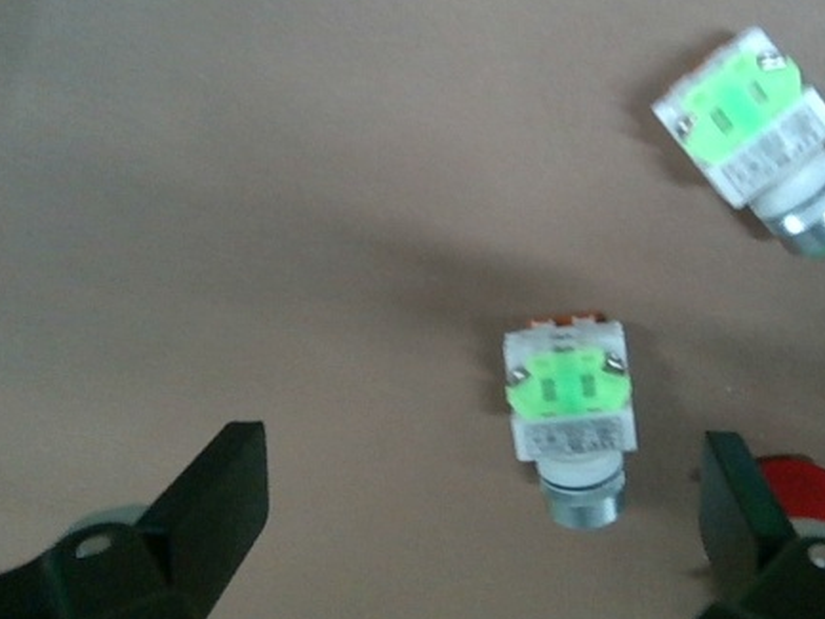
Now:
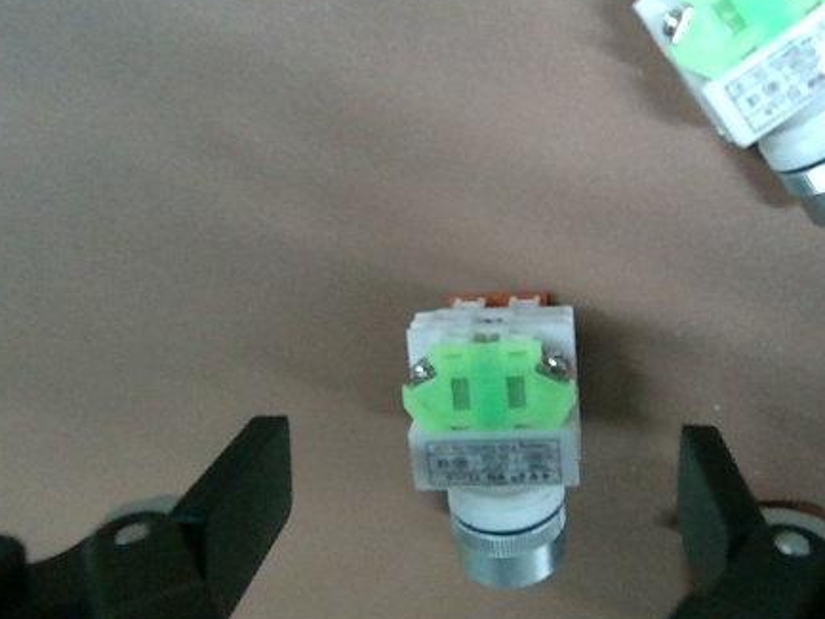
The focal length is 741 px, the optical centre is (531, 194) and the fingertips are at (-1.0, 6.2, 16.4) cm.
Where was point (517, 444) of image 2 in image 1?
[590, 423]
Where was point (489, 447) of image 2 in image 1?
[570, 426]
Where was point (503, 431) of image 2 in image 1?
[580, 414]
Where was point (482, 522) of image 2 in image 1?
[564, 481]
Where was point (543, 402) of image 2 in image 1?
[608, 392]
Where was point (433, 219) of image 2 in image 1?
[513, 264]
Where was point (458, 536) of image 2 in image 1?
[545, 492]
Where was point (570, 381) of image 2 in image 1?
[625, 376]
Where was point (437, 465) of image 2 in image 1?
[533, 442]
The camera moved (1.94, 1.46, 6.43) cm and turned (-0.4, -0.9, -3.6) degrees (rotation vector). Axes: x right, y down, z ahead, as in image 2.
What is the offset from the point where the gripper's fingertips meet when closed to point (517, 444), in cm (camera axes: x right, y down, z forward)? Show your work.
Same point in image 1: (590, 423)
Lens distortion: small
Corrected for the turn = (590, 423) rotated by (0.4, 0.9, 3.6) degrees = (587, 421)
Parallax in x = 587 − 517 = 70 px
Pixels from centre = 587 − 531 = 56 px
Depth = (focal length × move right − pixels from centre × move ahead) ÷ parallax = (741 × 1.94 − 56 × 6.43) ÷ 70 = (1437.54 − 360.08) ÷ 70 = 1077.46 ÷ 70 = 15.4 cm
Right of the camera = (x − centre x) × depth ÷ focal length = (517 − 531) × 15.4 ÷ 741 = -0.3 cm
Down from the camera = (y − centre y) × depth ÷ focal length = (444 − 194) × 15.4 ÷ 741 = 5.2 cm
Offset = (right, down, depth) − fingertips = (-0.3, 5.2, 15.4) − (-1.0, 6.2, 16.4) = (0.7, -1.0, -1.0) cm
Is that point where the fingertips would close? maybe
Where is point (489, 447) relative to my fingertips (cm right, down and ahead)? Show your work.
Same point in image 1: (570, 426)
Lens distortion: small
Corrected for the turn = (570, 426) rotated by (0.4, 0.9, 3.6) degrees = (567, 423)
Parallax in x = 567 − 489 = 78 px
Pixels from centre = 567 − 531 = 36 px
Depth = (focal length × move right − pixels from centre × move ahead) ÷ parallax = (741 × 1.94 − 36 × 6.43) ÷ 78 = (1437.54 − 231.48) ÷ 78 = 1206.06 ÷ 78 = 15.5 cm
Right of the camera = (x − centre x) × depth ÷ focal length = (489 − 531) × 15.5 ÷ 741 = -0.9 cm
Down from the camera = (y − centre y) × depth ÷ focal length = (447 − 194) × 15.5 ÷ 741 = 5.3 cm
Offset = (right, down, depth) − fingertips = (-0.9, 5.3, 15.5) − (-1.0, 6.2, 16.4) = (0.1, -0.9, -0.9) cm
Is that point where the fingertips would close? yes
